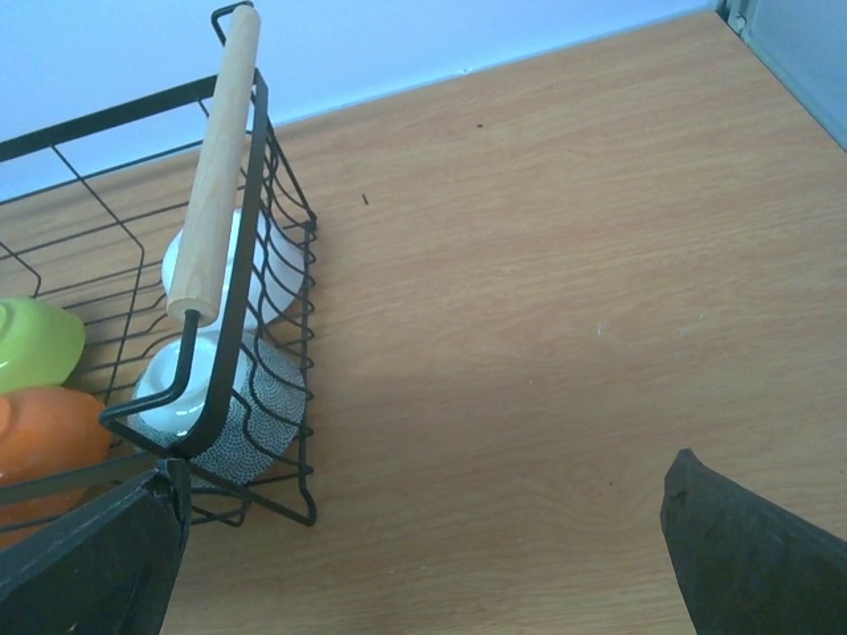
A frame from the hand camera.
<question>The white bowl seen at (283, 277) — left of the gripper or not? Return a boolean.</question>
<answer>True</answer>
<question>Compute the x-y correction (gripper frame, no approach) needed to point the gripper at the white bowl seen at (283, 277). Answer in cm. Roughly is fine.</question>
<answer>Left: 11 centimetres, then down: 9 centimetres</answer>
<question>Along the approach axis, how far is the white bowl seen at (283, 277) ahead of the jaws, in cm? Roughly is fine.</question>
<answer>~32 centimetres</answer>
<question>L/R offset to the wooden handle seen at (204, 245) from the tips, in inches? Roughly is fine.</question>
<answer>Left: 3 inches</answer>
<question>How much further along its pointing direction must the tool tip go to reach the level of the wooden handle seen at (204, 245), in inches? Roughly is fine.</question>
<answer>~5 inches</answer>
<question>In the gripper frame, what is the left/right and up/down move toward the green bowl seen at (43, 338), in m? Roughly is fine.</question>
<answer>Left: 0.30 metres, then down: 0.12 metres</answer>
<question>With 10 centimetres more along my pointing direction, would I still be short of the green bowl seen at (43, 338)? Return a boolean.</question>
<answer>True</answer>
